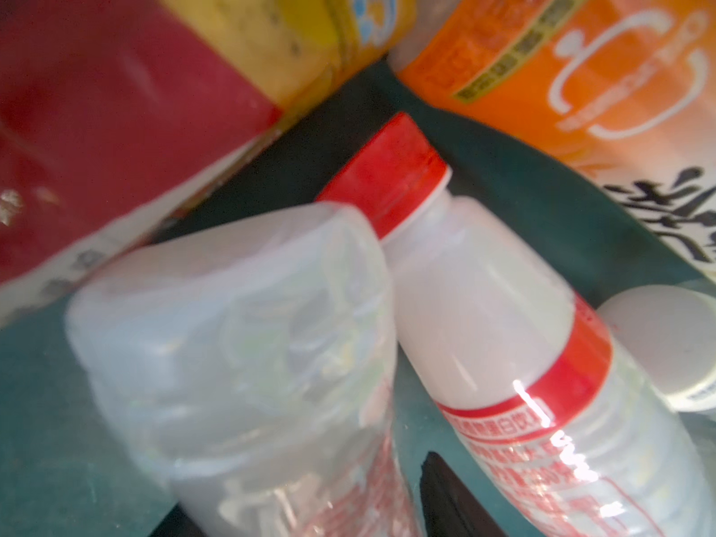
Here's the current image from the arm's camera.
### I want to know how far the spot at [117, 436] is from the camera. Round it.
roughly 0.08 m

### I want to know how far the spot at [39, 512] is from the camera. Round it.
roughly 0.08 m

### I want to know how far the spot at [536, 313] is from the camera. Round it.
roughly 0.07 m

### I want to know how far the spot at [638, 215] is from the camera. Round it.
roughly 0.10 m

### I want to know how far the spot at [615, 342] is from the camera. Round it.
roughly 0.08 m

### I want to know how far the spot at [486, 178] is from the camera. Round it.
roughly 0.11 m

